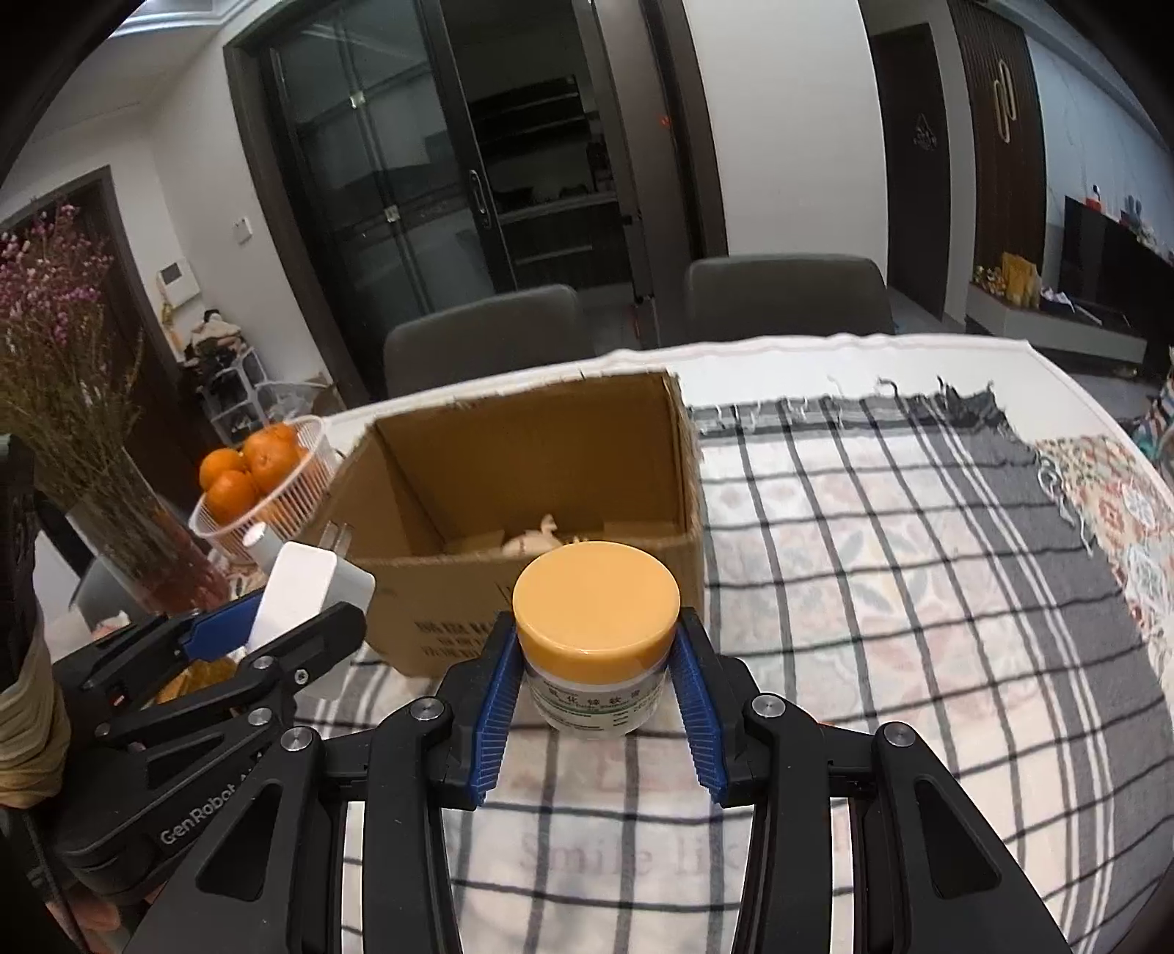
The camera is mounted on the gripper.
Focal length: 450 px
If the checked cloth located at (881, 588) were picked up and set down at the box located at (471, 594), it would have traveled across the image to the left.
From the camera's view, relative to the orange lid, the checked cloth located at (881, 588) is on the right.
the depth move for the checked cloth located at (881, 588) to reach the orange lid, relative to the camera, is closer
